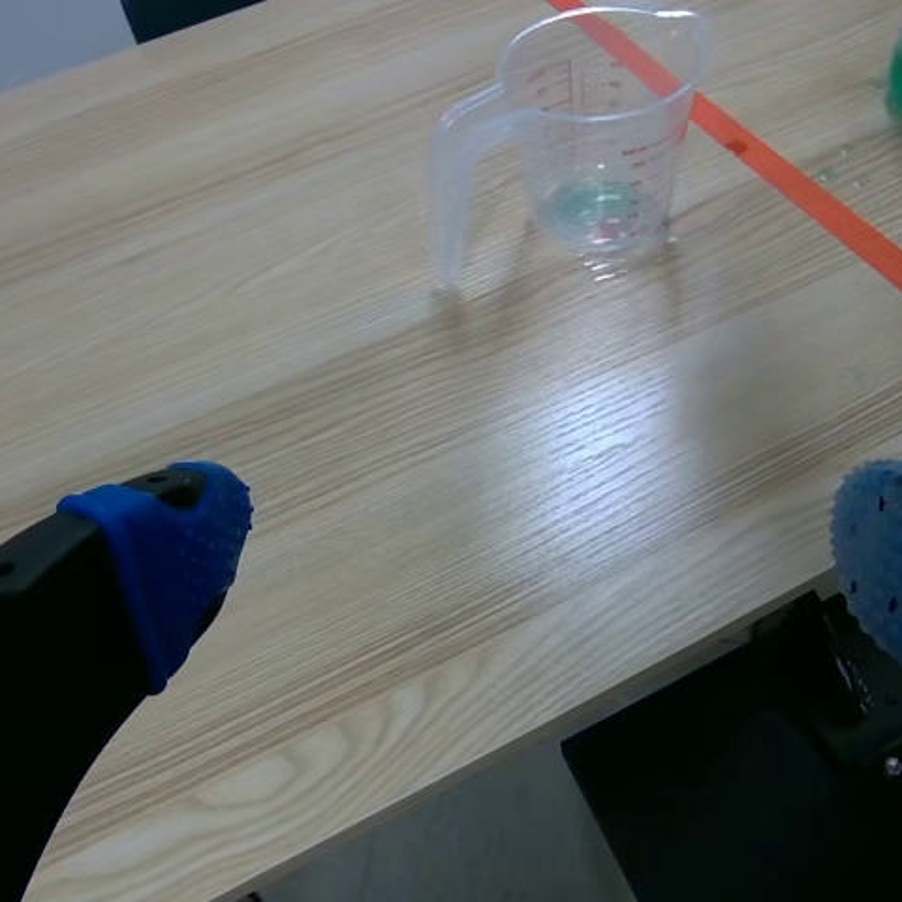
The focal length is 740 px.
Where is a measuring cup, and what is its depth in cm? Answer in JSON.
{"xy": [596, 136], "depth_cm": 31.2}
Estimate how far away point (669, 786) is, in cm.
45.1
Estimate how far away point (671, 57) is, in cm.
33.9
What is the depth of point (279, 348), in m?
0.372
